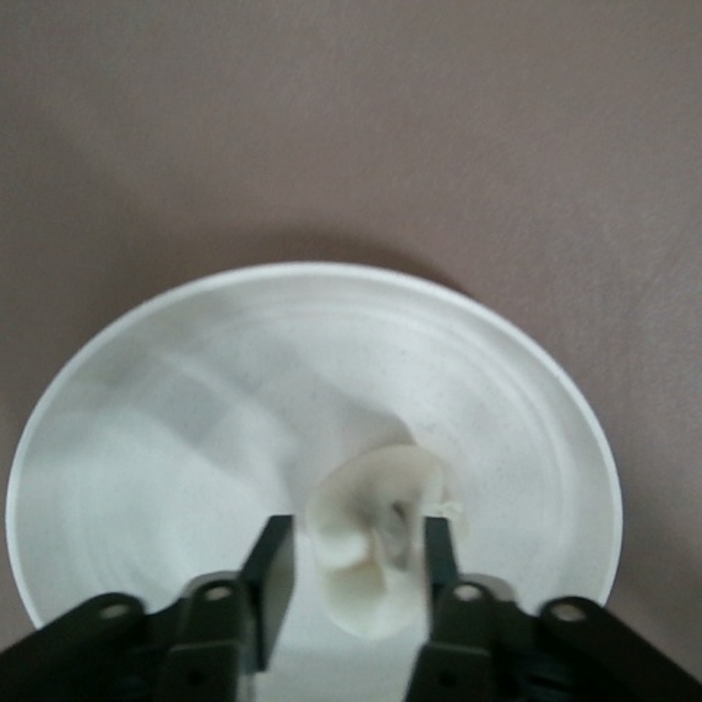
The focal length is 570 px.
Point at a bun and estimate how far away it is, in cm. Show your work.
Location: (376, 505)
Edges: (365, 453), (409, 620)
Apparent span = sqrt((409 - 365)**2 + (620 - 453)**2) = 173 px
Real span ~ 5.3 cm
Distance from the camera = focal length * real span / apparent span = 570 * 5.3 / 173 = 17.5 cm
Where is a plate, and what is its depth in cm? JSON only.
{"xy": [170, 439], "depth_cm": 18.7}
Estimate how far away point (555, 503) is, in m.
0.196
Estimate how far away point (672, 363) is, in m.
0.194
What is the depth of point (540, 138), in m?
0.168
